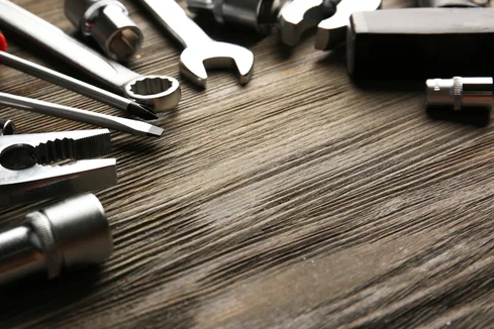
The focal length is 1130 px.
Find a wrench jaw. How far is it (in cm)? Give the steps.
Position in the image: (216, 62)
Edge pixels: (180, 63), (253, 60)
Span in the image = √((253 - 180)² + (63 - 60)²) = 73 px
Physical span ≈ 2.9 cm
Distance = focal length × physical span / span in the image = 1130 × 2.9 / 73 = 44.9 cm
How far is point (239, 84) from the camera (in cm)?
44.2
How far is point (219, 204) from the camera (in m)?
0.384
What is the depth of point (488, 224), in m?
0.373
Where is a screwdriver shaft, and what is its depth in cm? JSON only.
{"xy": [36, 106], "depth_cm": 41.3}
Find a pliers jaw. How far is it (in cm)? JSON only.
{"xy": [19, 170], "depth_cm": 37.5}
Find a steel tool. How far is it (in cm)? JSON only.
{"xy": [47, 242], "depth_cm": 34.5}
